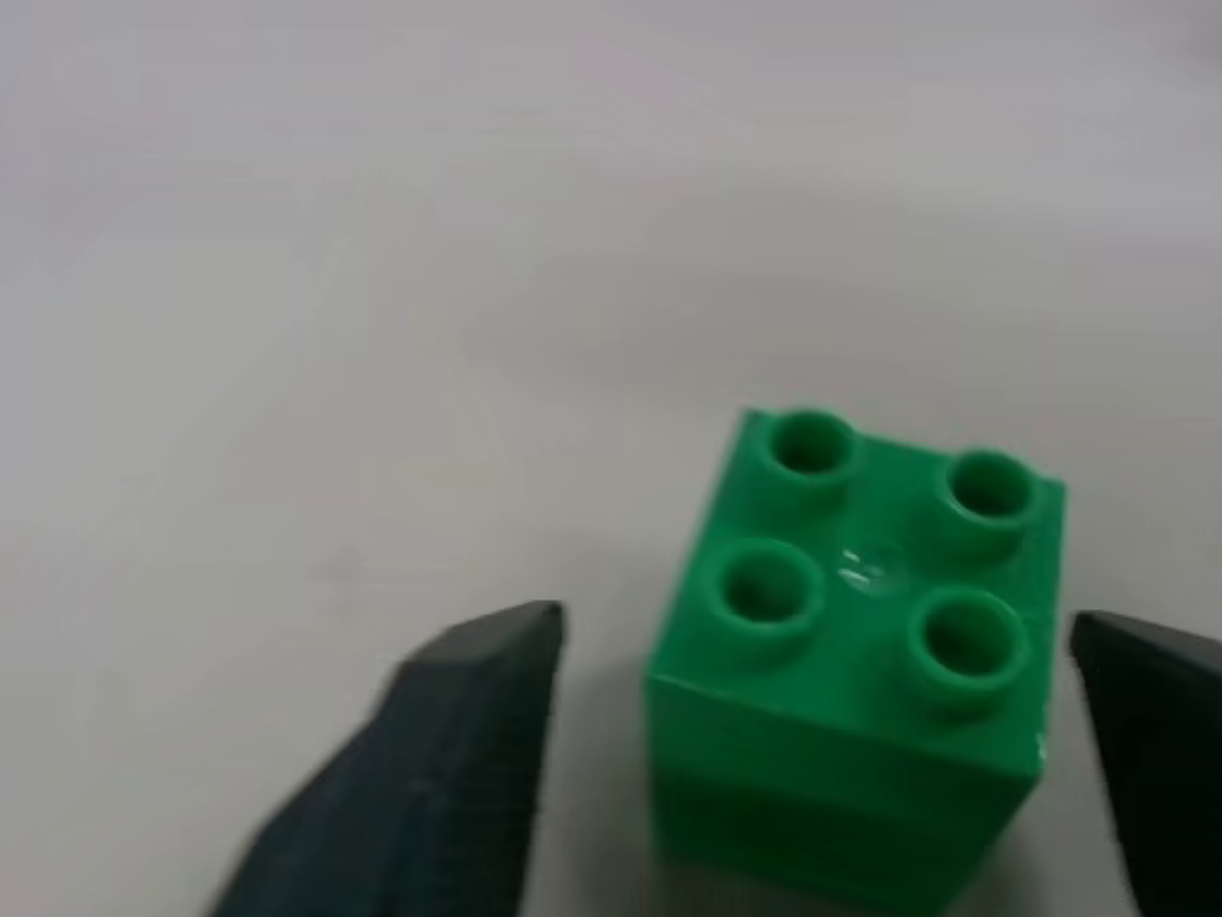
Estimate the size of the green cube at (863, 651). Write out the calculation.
True size ≈ 4.6 cm
Endpoints: (798, 887), (920, 450)
Apparent size = √((920 - 798)² + (887 - 450)²) = 454 px
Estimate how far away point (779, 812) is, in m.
0.09
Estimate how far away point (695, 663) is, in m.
0.08
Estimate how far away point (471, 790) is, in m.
0.07
